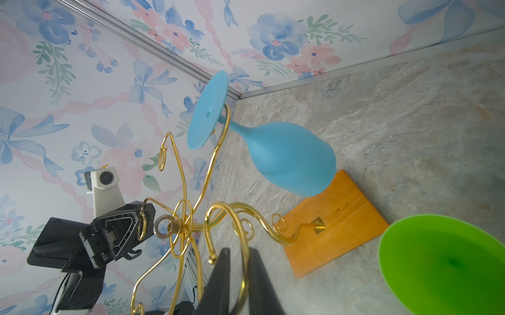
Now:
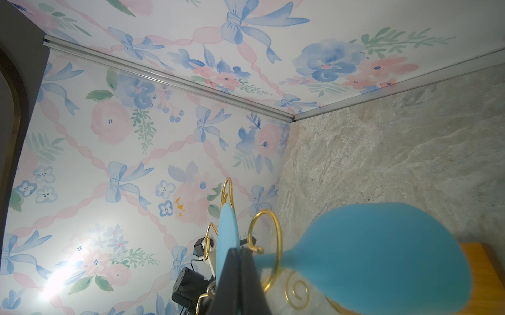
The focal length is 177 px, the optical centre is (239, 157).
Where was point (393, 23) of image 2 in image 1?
[330, 12]
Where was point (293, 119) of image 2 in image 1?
[240, 97]
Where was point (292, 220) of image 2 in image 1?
[232, 190]
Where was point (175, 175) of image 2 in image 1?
[102, 138]
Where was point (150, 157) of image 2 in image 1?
[64, 111]
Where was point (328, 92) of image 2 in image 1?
[273, 72]
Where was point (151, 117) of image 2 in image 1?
[67, 58]
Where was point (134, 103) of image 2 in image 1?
[39, 32]
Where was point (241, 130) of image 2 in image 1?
[187, 99]
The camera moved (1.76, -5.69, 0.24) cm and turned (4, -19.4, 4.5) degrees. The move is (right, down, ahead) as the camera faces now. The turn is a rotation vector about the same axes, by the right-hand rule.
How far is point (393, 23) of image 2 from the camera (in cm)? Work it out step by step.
Same point in image 1: (330, 12)
Lens distortion: small, but non-square pixels can throw off triangulation
Depth: about 27.3 cm
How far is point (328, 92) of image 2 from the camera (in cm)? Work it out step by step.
Same point in image 1: (273, 72)
Lens distortion: small, but non-square pixels can throw off triangulation
Depth: about 52.2 cm
